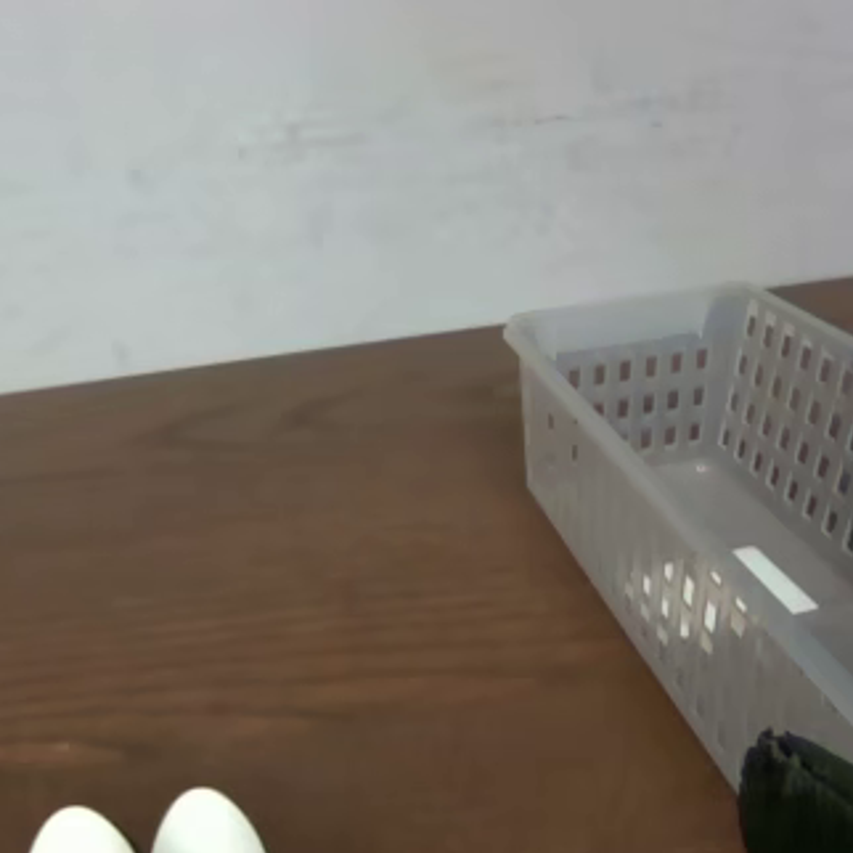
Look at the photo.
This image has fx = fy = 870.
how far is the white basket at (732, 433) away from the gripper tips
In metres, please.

Around 0.391 metres, I'd say.

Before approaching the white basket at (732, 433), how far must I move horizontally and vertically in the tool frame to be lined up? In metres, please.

The gripper should go 0.197 metres to the right and 0.096 metres down.

